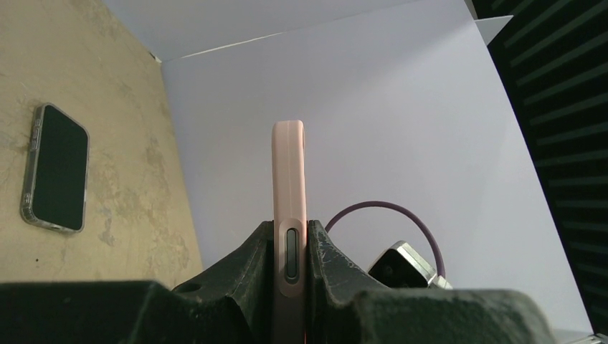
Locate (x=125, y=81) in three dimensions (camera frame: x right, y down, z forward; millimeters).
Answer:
(-359, -183, 597)

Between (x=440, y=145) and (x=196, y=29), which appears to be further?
(x=440, y=145)

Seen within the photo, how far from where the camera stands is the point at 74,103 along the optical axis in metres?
0.42

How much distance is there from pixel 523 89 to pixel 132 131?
8.441ft

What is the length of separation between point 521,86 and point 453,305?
9.069 ft

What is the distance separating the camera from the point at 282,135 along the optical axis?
115mm

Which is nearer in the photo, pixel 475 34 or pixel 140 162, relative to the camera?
pixel 140 162

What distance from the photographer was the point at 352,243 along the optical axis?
80.4 centimetres

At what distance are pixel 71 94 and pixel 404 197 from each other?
2.388ft

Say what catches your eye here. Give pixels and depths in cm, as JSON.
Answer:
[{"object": "pink phone case", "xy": [289, 165], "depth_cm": 11.2}]

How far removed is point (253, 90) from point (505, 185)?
0.73m

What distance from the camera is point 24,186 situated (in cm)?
31.1

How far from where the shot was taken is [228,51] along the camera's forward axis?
87.8 cm

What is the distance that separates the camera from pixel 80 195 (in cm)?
37.5

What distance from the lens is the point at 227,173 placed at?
32.51 inches

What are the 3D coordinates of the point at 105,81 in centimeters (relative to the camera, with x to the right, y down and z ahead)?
(-34.8, -16.1, 52.4)

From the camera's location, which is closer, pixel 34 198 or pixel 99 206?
pixel 34 198

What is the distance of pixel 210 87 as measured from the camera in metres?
0.86
